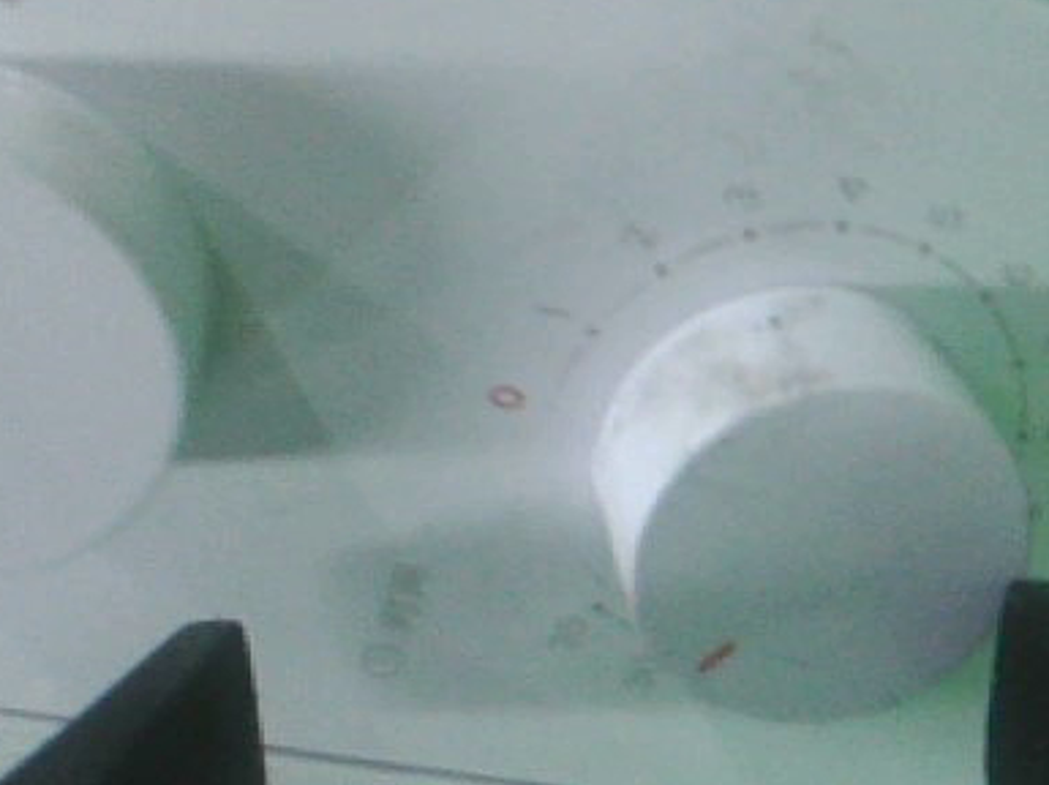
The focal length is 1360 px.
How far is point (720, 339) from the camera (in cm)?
11.6
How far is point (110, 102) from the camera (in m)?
0.108
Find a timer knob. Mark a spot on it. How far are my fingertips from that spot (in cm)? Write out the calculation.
Where the fingertips would meet: at (594, 698), depth: about 12.0 cm
Timer knob: at (810, 505), depth: about 11.3 cm
Ahead = object depth - fingertip depth = 11.3 - 12.0 = -0.7 cm
Right of the fingertips: about 1.8 cm
Down from the fingertips: about -1.8 cm
Distance = sqrt(ahead^2 + right^2 + down^2) = sqrt((-0.7)^2 + 1.8^2 + (-1.8)^2) = 2.6 cm
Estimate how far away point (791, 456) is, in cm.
11.0
